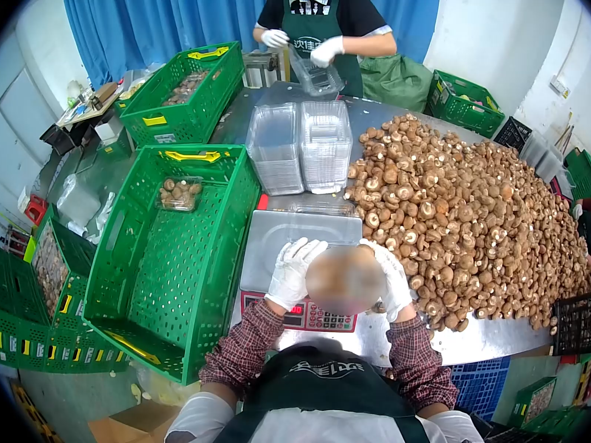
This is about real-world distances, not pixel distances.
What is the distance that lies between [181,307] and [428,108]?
1933 mm

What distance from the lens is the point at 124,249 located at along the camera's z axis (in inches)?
22.08

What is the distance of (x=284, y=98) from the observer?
798 millimetres

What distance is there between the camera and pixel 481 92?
123.5cm

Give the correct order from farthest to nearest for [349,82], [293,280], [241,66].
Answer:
1. [241,66]
2. [349,82]
3. [293,280]

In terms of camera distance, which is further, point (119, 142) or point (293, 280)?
point (119, 142)

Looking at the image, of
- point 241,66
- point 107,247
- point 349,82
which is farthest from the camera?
point 241,66

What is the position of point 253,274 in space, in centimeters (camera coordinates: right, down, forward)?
(-10.0, 12.7, 52.7)

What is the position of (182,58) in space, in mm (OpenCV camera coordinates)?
(-649, -899, 911)

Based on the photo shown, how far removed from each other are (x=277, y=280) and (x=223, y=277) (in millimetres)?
176

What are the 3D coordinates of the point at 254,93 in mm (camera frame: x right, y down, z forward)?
(-208, -634, 993)

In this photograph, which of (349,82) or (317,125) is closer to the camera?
(317,125)

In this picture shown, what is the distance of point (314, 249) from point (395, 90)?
4.828 feet

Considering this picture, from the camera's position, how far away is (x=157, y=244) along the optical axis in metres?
0.666

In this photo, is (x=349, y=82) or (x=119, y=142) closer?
(x=349, y=82)

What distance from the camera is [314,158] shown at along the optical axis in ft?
1.839

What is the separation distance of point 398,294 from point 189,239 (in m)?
0.608

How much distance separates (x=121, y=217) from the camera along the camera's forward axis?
0.534 m

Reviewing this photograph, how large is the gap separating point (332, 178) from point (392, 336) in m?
0.444

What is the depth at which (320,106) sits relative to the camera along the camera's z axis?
0.594 metres

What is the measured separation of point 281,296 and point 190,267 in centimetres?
37.5

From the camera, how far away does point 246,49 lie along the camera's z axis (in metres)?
1.356

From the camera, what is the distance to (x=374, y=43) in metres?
0.580
